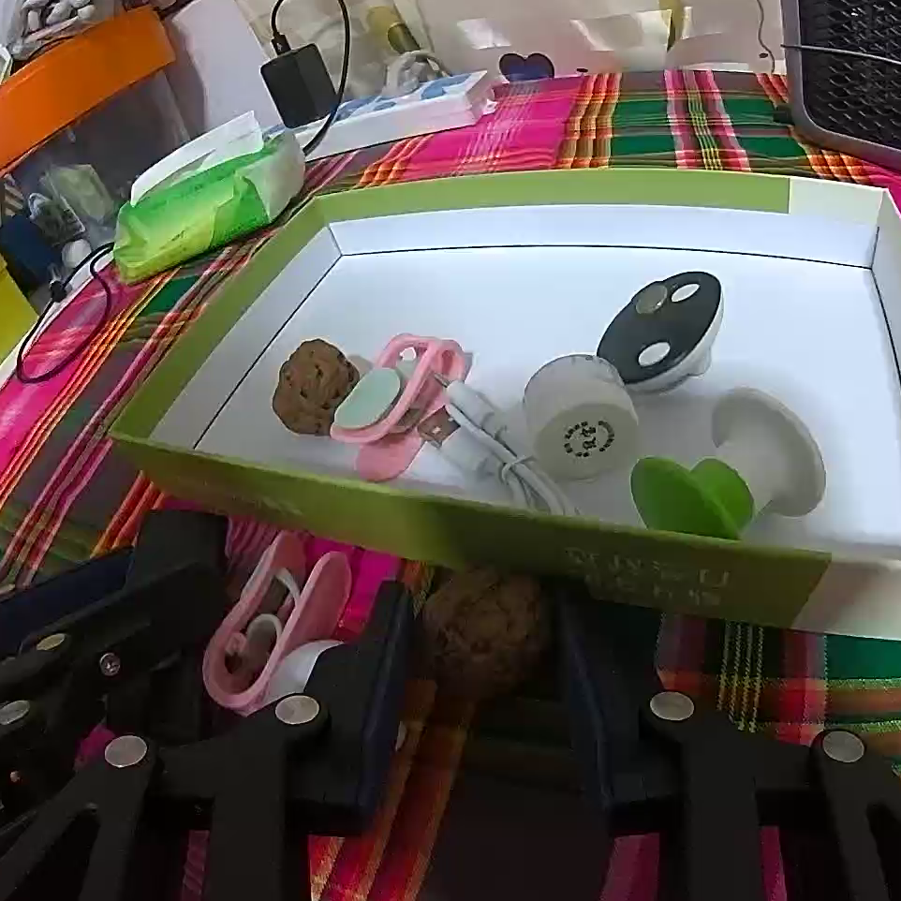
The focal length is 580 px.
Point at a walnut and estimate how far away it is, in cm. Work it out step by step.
Position in the image: (316, 377)
Edge pixels: (288, 429), (334, 346)
Span in the image = √((334 - 288)² + (429 - 346)²) = 95 px
True span ≈ 3.0 cm
Distance = focal length · true span / span in the image = 580 · 3.0 / 95 = 18.3 cm
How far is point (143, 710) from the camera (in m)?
0.114
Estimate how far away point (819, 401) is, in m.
0.145
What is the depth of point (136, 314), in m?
0.311
